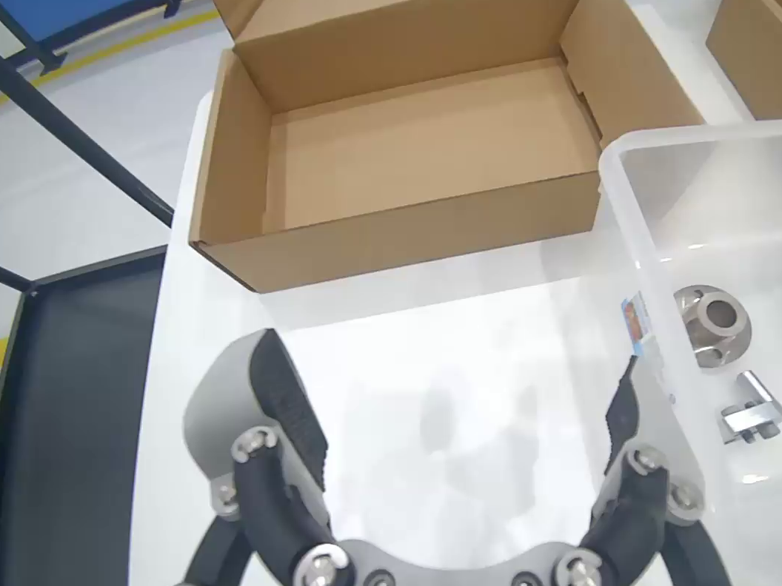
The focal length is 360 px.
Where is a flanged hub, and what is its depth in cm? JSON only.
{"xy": [712, 320], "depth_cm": 21.6}
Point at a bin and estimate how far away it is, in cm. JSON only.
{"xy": [709, 135], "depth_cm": 17.1}
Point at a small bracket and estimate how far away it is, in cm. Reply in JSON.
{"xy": [753, 415], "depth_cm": 19.1}
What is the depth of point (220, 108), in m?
0.249
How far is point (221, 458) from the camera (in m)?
0.085
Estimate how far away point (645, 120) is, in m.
0.234
